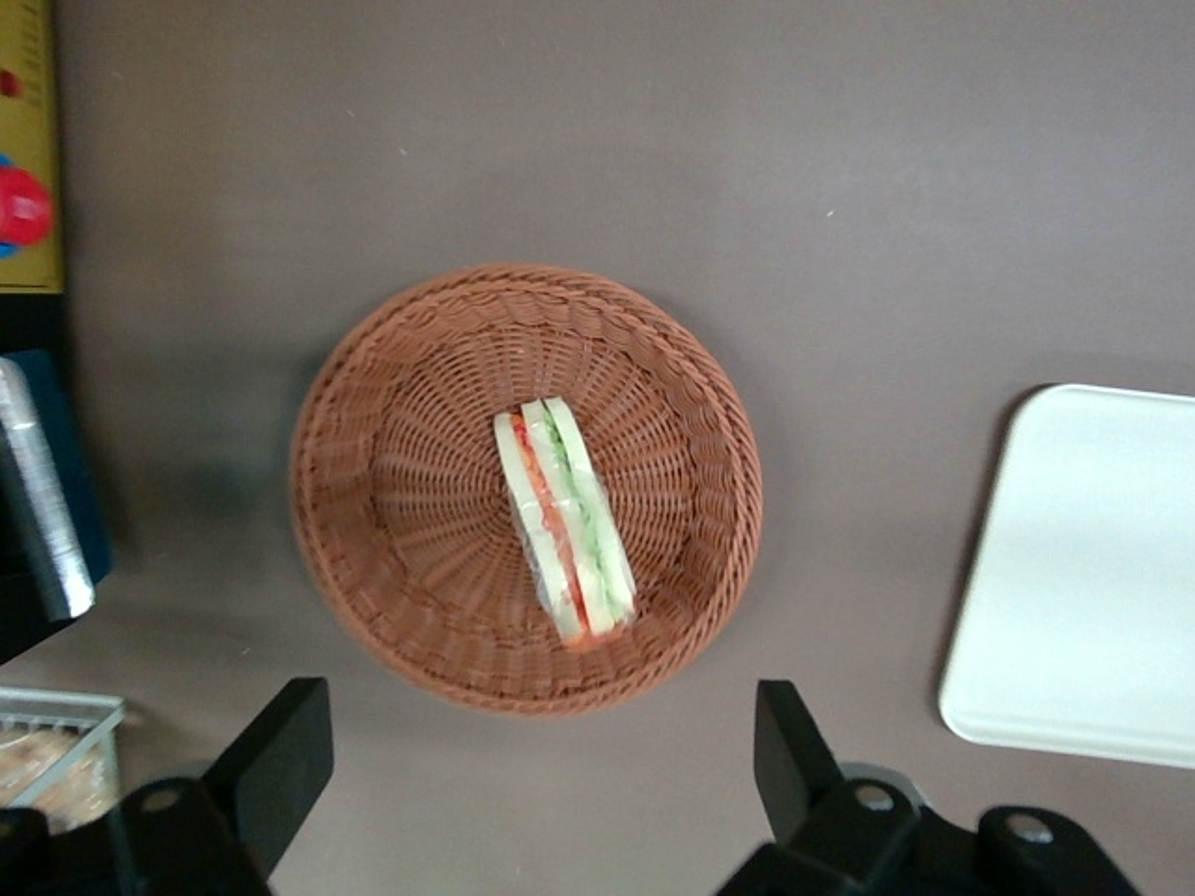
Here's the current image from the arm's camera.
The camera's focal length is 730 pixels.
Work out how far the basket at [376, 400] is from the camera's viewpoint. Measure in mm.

I'd say 469 millimetres.

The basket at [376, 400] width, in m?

Close to 0.289 metres.

